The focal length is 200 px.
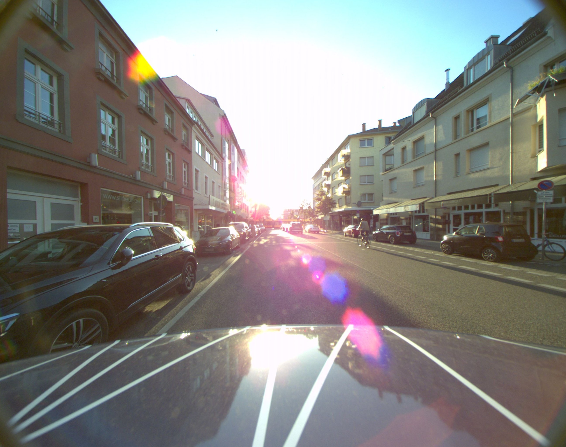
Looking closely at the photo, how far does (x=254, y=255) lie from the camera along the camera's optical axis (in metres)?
10.7

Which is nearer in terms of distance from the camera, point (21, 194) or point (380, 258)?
point (21, 194)

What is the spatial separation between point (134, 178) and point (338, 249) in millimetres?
11220

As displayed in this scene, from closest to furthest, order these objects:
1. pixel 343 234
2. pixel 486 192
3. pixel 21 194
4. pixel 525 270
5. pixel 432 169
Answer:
pixel 21 194 → pixel 525 270 → pixel 486 192 → pixel 432 169 → pixel 343 234

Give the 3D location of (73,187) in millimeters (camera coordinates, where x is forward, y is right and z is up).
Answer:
(6933, -7331, 1318)

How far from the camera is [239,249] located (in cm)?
1335

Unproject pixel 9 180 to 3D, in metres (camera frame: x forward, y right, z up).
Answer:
(5.23, -7.24, 1.18)

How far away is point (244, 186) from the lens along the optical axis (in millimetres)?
46253

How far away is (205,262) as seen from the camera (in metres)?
9.33

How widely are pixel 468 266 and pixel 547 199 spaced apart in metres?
4.32

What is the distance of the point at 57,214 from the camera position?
643cm

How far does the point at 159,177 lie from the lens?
459 inches

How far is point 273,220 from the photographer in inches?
2808

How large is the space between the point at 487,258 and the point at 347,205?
28.5m

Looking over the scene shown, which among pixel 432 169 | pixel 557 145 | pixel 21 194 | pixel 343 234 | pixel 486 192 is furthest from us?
pixel 343 234

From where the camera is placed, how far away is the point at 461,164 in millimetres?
14172

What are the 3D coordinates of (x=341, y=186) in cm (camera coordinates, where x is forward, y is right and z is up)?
(3918, 1125, 779)

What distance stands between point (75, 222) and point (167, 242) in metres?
5.54

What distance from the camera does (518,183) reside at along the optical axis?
35.5ft

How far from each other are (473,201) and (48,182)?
19446 millimetres

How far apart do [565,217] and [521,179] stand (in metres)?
2.53

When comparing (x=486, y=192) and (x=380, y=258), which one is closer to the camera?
(x=380, y=258)

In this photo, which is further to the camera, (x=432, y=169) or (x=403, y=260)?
(x=432, y=169)
